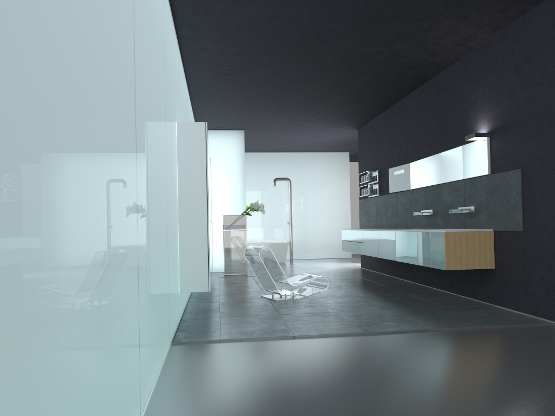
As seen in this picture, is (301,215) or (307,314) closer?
(307,314)

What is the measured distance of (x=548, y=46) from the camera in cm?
561

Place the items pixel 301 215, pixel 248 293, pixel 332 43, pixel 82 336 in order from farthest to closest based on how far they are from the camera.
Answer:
pixel 301 215, pixel 248 293, pixel 332 43, pixel 82 336

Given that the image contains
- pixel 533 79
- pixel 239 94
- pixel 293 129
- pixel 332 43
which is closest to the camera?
pixel 533 79

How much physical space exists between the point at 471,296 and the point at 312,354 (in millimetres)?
3973

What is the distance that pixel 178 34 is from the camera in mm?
6446

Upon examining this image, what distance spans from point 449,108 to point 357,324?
169 inches

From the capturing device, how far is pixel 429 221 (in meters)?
8.81

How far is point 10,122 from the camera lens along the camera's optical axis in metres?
1.18

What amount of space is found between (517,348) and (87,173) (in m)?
4.28

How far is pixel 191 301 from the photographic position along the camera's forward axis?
7736 millimetres

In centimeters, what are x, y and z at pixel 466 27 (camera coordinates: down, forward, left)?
(-255, 642, -253)

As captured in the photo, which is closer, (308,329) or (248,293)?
(308,329)

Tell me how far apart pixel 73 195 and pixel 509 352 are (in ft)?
13.6

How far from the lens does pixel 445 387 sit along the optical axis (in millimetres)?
3537

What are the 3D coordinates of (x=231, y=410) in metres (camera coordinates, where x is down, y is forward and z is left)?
(1.27, 3.18, 0.31)

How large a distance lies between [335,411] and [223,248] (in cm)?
977

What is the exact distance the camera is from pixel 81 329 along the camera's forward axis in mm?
1761

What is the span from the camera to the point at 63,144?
1.60 meters

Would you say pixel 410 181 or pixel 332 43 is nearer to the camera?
pixel 332 43

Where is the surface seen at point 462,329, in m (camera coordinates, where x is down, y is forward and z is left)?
(1.25, 5.42, -2.08)

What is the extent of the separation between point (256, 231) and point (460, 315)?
36.1 feet

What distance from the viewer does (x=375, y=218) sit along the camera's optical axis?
11.8 meters
